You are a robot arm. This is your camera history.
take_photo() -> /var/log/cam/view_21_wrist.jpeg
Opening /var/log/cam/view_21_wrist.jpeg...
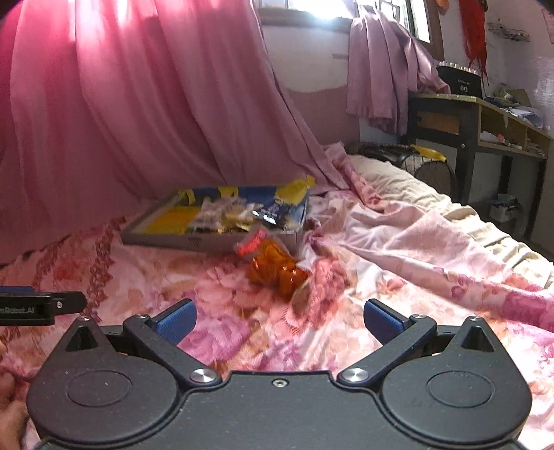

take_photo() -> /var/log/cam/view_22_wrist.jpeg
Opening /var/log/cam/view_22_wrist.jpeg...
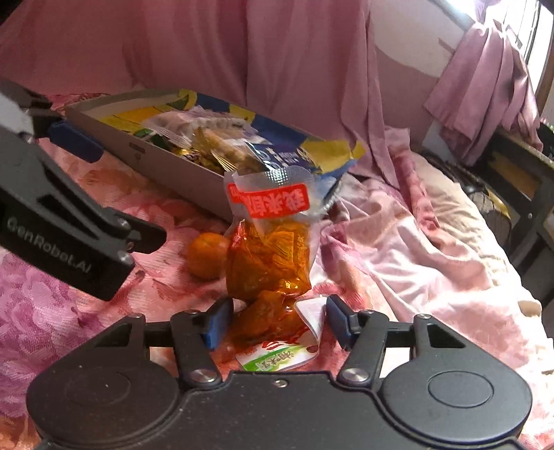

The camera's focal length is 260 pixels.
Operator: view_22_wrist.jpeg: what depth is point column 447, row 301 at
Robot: around 22.0cm
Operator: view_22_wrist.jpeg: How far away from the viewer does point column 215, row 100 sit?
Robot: around 41.4cm
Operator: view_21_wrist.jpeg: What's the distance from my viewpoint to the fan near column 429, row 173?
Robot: around 59.9cm
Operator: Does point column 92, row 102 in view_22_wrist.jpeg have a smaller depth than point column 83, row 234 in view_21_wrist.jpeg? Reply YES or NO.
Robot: YES
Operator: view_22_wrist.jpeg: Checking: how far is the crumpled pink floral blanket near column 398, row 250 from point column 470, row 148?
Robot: around 63.9cm
